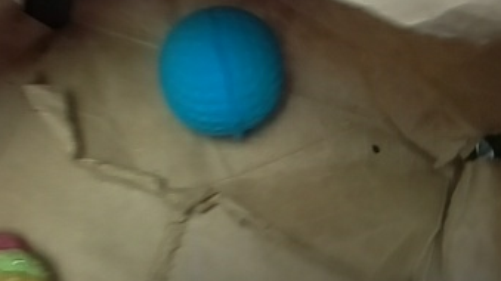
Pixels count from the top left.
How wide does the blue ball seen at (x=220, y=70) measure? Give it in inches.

1.5 in.

